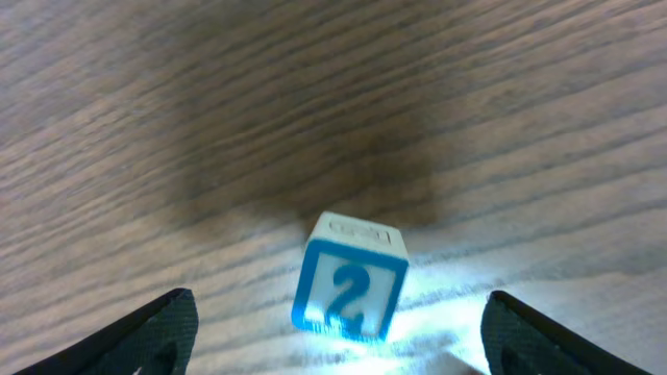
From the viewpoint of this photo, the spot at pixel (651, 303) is 4.7 inches away.
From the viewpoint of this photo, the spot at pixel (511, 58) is 4.4 inches away.
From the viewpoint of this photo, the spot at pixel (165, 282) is 5.3 inches away.
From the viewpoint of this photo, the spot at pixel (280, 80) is 4.7 inches away.
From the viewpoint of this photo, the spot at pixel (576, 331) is 4.9 inches away.
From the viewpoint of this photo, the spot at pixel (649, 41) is 4.2 inches away.
